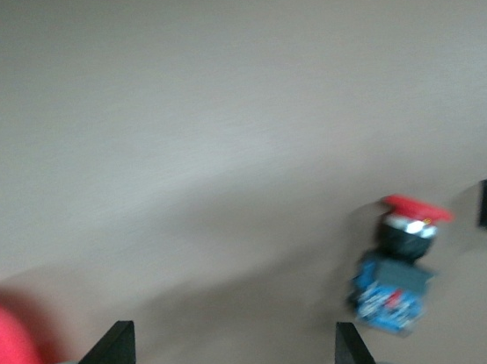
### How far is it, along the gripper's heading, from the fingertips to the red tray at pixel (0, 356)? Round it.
2 cm.

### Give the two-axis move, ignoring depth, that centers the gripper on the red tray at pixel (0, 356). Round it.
Left: 13 cm, down: 2 cm.

